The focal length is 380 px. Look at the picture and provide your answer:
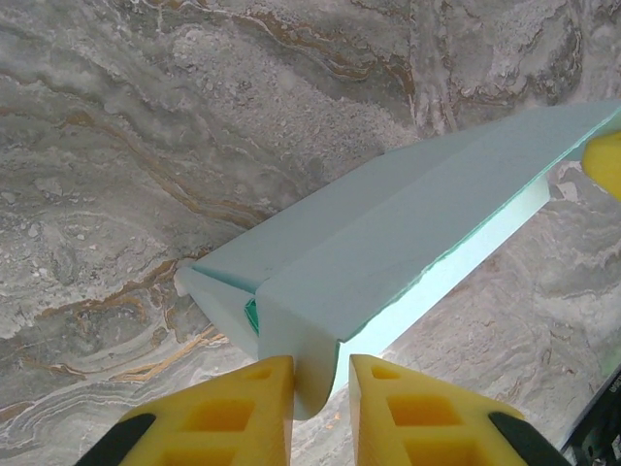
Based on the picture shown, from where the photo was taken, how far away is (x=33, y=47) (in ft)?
0.555

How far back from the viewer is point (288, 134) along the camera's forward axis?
22.8 cm

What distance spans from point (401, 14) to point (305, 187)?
154 mm

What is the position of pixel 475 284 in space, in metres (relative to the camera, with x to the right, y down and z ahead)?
(0.128, 0.041, 0.302)

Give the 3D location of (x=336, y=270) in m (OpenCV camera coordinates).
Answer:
(0.006, 0.010, 0.108)

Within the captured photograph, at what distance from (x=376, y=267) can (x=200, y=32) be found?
17.5 cm

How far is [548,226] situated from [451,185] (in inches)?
10.91

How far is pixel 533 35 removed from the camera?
13.78 inches

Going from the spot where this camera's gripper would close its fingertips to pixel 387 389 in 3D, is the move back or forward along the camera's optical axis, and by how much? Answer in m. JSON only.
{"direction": "back", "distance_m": 0.022}

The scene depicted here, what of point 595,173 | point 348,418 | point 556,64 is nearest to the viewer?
point 595,173

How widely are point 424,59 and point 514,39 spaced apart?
119 mm

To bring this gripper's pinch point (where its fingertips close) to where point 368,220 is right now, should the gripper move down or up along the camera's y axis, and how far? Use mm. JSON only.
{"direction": "up", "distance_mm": 39}

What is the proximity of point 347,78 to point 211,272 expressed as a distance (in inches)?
6.34

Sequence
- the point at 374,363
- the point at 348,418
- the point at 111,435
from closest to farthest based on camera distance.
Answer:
the point at 111,435
the point at 374,363
the point at 348,418

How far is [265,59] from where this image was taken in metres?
0.222

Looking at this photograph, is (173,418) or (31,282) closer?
(173,418)

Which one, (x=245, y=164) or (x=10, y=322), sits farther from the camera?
(x=245, y=164)

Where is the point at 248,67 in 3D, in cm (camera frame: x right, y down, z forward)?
(-3.8, -9.5, 21.7)

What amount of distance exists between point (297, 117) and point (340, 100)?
0.035m

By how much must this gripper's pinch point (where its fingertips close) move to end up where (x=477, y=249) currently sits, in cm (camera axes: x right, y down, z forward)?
(6.4, -2.8, 5.9)

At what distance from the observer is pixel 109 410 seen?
0.179 metres

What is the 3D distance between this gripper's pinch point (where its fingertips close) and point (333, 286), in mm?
23

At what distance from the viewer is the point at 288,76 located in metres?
0.229

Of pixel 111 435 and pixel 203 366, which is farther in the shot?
pixel 203 366

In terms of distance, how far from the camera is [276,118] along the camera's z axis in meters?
0.225

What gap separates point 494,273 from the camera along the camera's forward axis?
31.4 cm

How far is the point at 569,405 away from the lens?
14.17 inches
